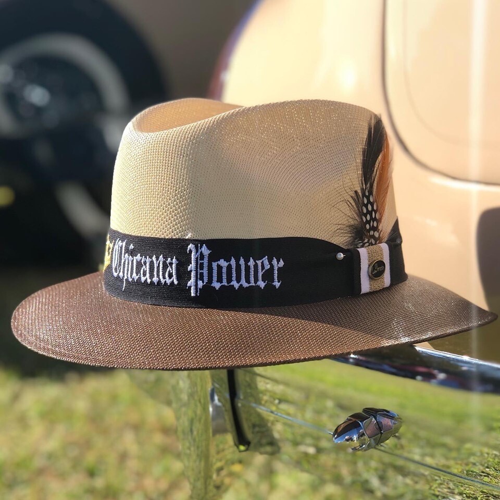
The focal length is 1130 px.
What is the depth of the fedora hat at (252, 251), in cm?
67.0
